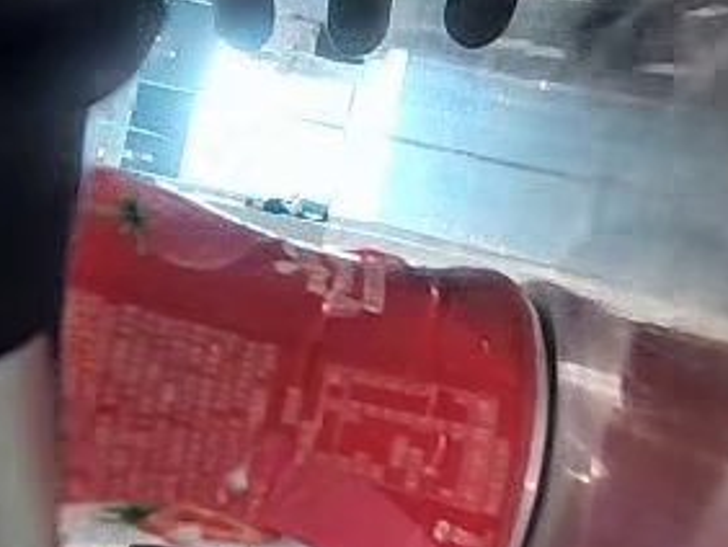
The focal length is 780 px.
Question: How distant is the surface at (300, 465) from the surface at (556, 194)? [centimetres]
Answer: 8.2 centimetres

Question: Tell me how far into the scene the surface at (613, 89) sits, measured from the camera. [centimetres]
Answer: 14.2 centimetres

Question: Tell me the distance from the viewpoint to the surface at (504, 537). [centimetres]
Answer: 10.5 centimetres

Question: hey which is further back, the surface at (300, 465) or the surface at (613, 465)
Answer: the surface at (613, 465)

